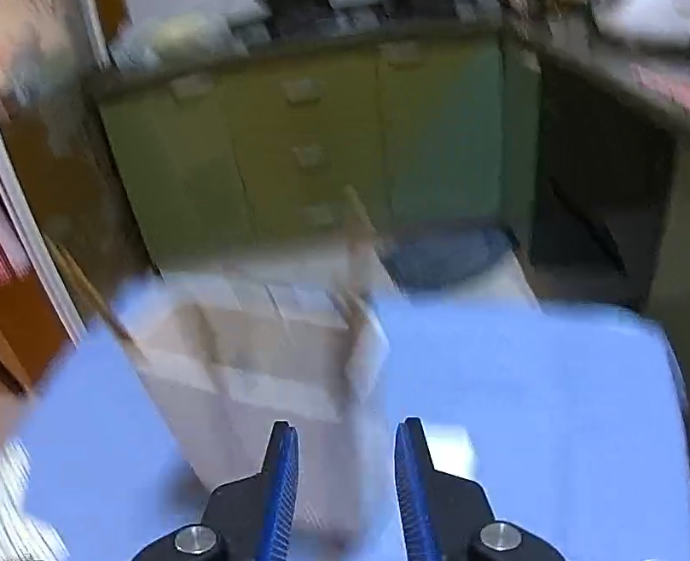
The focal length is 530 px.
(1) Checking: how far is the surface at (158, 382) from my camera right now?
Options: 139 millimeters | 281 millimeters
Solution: 281 millimeters
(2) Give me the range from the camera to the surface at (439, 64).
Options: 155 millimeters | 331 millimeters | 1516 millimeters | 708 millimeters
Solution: 1516 millimeters
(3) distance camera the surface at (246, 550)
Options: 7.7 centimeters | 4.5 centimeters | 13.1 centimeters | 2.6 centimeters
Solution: 7.7 centimeters
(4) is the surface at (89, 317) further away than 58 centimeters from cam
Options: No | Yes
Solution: Yes
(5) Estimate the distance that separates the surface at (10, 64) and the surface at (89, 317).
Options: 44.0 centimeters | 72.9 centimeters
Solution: 72.9 centimeters
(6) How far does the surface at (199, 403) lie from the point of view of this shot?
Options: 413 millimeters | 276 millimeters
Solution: 276 millimeters
